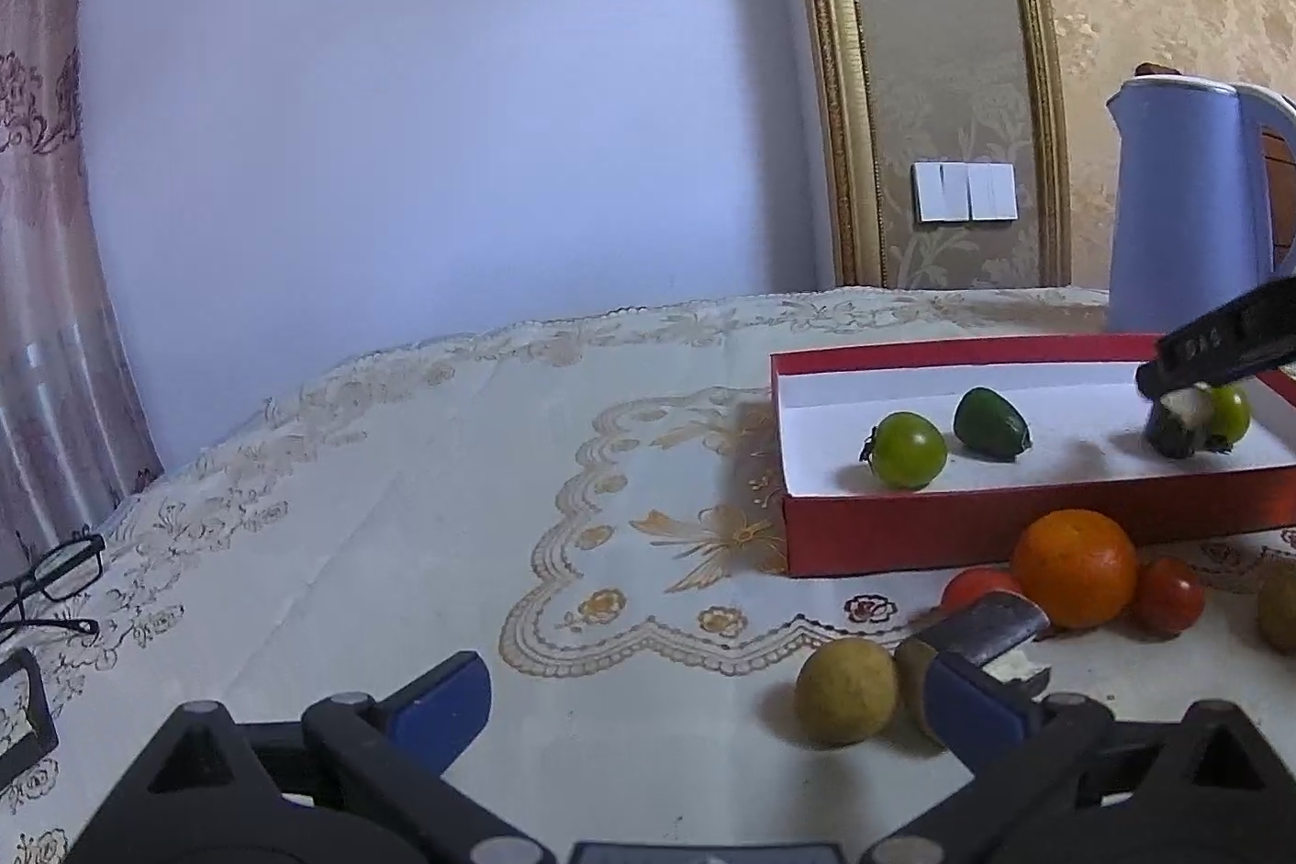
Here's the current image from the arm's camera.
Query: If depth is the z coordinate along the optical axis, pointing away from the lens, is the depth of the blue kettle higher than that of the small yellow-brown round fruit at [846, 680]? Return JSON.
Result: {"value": "yes"}
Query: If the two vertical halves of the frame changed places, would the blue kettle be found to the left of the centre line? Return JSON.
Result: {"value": "yes"}
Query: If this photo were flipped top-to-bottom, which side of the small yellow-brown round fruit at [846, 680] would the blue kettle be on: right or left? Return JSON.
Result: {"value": "right"}
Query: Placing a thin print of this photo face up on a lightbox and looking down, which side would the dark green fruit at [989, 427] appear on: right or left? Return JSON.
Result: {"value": "right"}
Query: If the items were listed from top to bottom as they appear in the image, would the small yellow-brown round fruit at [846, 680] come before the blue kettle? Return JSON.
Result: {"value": "no"}
